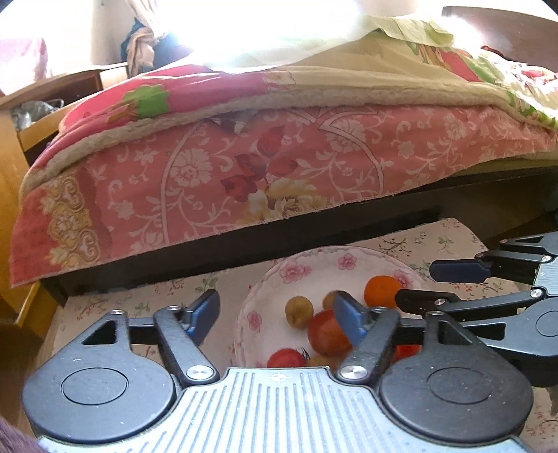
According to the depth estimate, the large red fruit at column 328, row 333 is 188 millimeters from the camera.
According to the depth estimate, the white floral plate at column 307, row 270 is 264 millimeters from the camera.
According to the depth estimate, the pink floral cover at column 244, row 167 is 254 millimeters from the camera.
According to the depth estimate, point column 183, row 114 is 220 millimeters from the camera.
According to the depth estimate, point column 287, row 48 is 239 millimeters from the camera.
